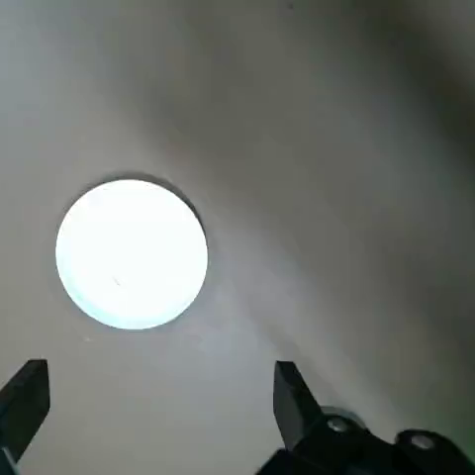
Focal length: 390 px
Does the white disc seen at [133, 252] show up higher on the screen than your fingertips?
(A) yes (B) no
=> A
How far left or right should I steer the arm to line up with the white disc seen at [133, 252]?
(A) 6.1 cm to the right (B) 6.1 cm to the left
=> B
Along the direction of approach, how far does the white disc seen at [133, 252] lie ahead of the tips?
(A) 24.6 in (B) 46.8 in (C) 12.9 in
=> C
